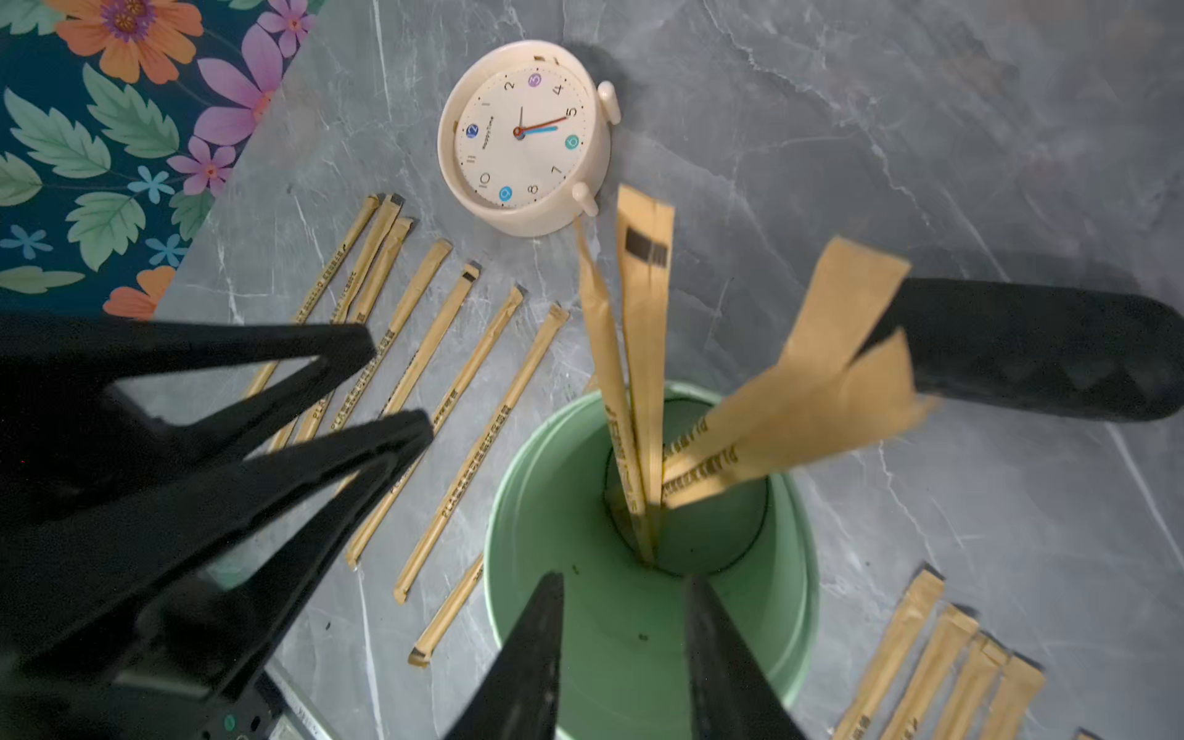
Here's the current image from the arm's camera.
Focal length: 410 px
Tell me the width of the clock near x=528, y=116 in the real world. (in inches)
Just about 5.1 in.
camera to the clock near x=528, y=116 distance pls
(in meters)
I'd estimate 0.300 m.
